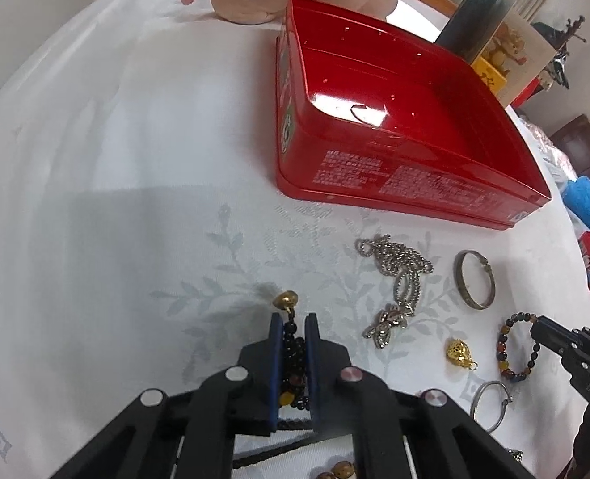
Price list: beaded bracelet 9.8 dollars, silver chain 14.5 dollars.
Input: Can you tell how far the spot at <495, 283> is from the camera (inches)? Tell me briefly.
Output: 7.6 inches from the camera.
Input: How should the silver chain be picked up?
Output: Grip the bunched chain gently and lift it slowly so it doesn't snag or tangle further.
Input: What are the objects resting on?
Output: A white tablecloth with a leaf pattern
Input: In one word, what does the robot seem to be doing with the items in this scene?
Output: Tidying
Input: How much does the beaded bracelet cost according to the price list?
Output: The beaded bracelet costs 9.8 dollars.
